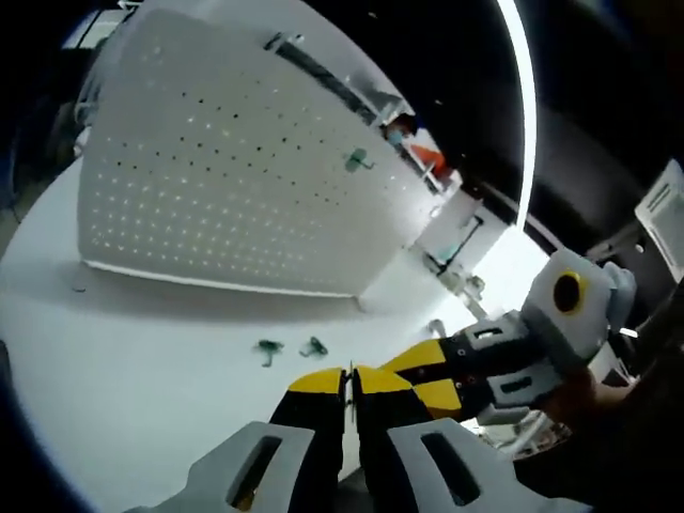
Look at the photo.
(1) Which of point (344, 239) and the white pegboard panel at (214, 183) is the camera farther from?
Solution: point (344, 239)
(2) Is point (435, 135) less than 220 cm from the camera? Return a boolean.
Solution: false
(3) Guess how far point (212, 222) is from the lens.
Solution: 29 cm, roughly.
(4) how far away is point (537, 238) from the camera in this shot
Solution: I'd say 374 cm.
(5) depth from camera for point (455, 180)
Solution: Maybe 439 cm.
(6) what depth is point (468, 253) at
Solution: Roughly 462 cm.
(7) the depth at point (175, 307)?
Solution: 28 cm.
